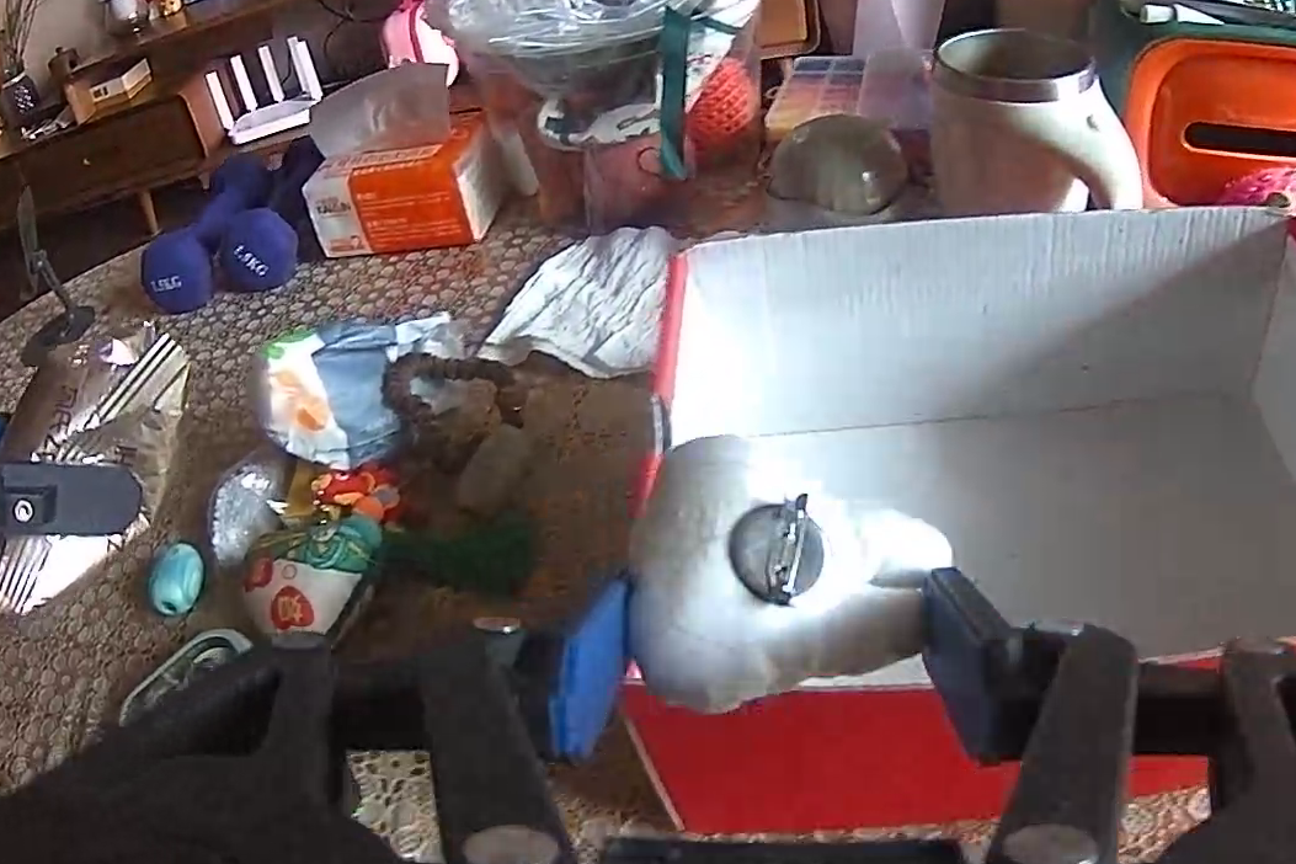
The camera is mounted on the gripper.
Does moving the mug a short way to the left in the image take it farther from the metal pin?

no

Which would a tape measure from the camera show a bigger reading for, the metal pin or the mug?

the mug

Is the orange case at (1260,126) closer to the image's left edge than to its right edge?

no

